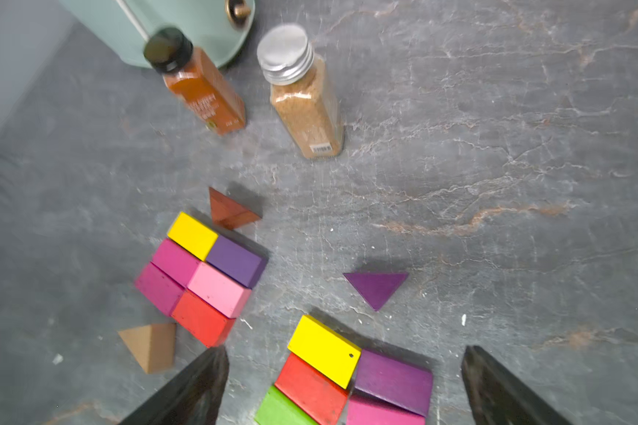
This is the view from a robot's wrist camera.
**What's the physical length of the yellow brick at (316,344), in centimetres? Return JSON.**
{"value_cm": 6.0}

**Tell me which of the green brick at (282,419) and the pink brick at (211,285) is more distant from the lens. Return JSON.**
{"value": "pink brick"}

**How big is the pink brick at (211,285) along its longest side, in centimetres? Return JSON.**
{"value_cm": 6.3}

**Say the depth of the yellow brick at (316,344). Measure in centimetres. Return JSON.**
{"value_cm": 21.8}

